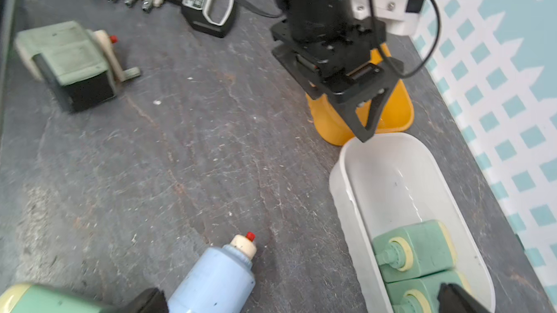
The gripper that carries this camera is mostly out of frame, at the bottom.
remaining gripper advance to the white bin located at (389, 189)? Measure in inches. Format: JSON
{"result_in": 12.4}

Tell me whether the white bin is left or right of the end effector. Format: JSON
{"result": "right"}

